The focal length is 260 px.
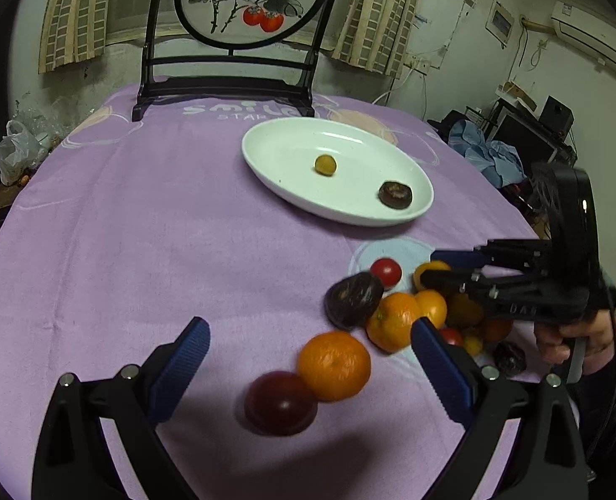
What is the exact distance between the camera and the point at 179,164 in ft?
0.88

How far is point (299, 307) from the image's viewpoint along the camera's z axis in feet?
0.62

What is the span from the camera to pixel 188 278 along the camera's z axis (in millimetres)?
179

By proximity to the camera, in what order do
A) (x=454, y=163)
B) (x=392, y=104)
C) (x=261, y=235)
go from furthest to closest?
(x=392, y=104)
(x=454, y=163)
(x=261, y=235)

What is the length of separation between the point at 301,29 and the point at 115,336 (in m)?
1.22

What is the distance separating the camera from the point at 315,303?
196 mm

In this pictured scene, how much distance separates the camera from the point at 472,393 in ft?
0.20

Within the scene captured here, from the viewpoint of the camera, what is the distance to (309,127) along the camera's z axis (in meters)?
0.39

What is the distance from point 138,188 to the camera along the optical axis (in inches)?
8.85

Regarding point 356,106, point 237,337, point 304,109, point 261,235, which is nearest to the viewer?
point 237,337

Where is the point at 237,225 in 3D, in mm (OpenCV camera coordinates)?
(-64, -22, 229)

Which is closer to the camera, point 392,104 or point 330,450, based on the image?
point 330,450

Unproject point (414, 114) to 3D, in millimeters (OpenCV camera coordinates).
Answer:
(615, -782, 1246)

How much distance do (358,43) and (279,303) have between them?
101.7 cm

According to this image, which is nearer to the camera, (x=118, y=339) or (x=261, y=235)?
(x=118, y=339)

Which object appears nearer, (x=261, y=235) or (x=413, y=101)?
(x=261, y=235)

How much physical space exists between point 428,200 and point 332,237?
0.446 ft

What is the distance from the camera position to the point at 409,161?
363mm

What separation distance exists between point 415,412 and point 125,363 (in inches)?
7.83

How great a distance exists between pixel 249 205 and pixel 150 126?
0.842ft

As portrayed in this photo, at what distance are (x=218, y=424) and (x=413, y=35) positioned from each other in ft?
4.99

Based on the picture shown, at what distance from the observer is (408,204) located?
0.30 meters

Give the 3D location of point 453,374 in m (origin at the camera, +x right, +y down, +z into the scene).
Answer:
(0.050, 0.043, 0.071)
